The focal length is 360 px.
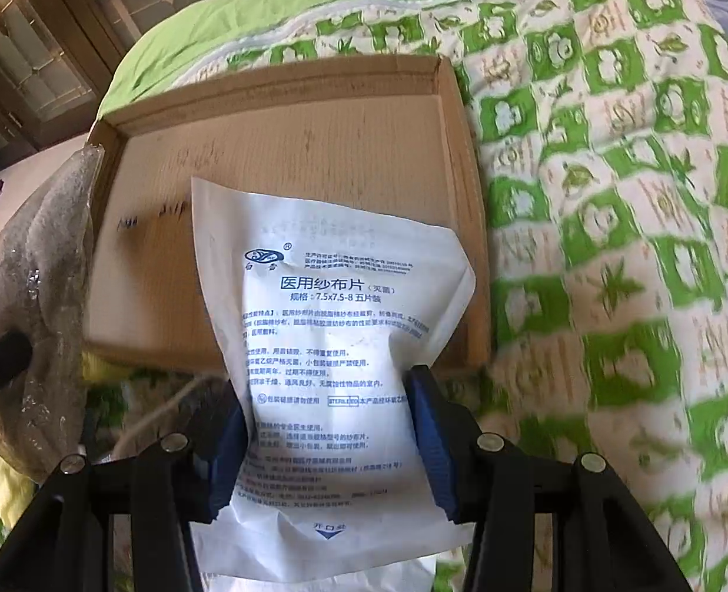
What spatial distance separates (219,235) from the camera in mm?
111

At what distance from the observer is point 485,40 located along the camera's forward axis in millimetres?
191

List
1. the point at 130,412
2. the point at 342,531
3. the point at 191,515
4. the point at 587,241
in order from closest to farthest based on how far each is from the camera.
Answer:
the point at 191,515 < the point at 342,531 < the point at 587,241 < the point at 130,412

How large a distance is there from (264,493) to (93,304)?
228mm

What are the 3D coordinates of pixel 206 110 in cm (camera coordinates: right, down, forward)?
(-12.6, -15.0, 24.5)

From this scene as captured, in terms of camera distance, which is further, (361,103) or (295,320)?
(361,103)

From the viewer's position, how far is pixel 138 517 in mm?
48

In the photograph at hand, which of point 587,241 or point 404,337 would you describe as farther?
point 587,241

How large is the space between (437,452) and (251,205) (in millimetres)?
96

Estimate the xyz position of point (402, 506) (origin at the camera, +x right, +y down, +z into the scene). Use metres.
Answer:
(0.013, 0.067, 0.101)

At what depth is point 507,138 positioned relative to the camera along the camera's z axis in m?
0.219

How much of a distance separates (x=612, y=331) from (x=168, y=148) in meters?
0.325

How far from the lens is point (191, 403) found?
176 millimetres

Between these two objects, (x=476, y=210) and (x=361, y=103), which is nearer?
(x=476, y=210)

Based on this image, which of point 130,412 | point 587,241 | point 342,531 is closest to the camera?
point 342,531

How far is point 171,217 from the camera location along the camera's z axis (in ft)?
0.759

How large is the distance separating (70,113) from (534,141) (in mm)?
1704

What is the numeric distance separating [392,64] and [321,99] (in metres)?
0.062

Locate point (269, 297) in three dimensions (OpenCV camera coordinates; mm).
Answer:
(-28, 0, 105)

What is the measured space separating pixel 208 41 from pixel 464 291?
1.173 feet

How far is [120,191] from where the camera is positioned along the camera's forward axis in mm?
246

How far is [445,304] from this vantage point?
0.411 feet

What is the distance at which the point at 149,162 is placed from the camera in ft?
0.816
